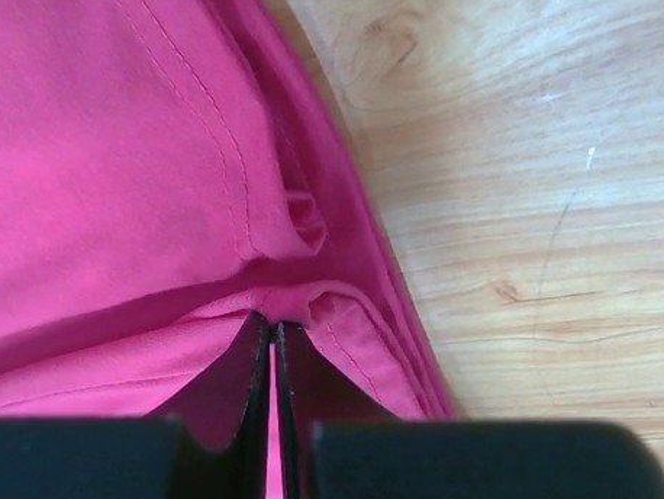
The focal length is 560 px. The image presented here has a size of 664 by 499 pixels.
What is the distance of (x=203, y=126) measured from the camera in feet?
0.47

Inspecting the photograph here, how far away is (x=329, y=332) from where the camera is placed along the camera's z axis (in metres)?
0.17

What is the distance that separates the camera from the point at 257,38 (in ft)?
0.42

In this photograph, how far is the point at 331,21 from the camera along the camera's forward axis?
0.12 m

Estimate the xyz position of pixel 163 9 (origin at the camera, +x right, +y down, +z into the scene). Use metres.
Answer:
(-0.039, -0.056, 0.125)

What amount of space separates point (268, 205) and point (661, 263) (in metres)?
0.10

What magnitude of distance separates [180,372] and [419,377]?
82mm

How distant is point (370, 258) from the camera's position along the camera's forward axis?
0.15m

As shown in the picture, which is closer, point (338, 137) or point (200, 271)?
point (338, 137)

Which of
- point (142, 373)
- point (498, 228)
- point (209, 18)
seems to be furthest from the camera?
point (142, 373)

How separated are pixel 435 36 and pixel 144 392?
0.527ft

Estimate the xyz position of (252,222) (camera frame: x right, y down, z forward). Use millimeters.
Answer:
(-22, -7, 154)

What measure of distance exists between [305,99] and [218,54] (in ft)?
0.07

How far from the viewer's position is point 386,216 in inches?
5.95

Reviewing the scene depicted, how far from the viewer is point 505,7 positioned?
11.8cm

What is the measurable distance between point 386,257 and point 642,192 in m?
0.06

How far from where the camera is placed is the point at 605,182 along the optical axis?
0.14 meters

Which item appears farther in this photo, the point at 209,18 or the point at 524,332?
the point at 524,332

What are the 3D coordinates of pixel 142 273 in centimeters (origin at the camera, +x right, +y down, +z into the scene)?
(-6.0, 0.8, 17.4)

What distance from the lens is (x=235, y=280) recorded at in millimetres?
168

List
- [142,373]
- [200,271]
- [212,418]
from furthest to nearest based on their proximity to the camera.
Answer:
[142,373] > [200,271] > [212,418]

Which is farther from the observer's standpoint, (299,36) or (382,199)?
(382,199)

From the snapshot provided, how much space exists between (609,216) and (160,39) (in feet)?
0.38
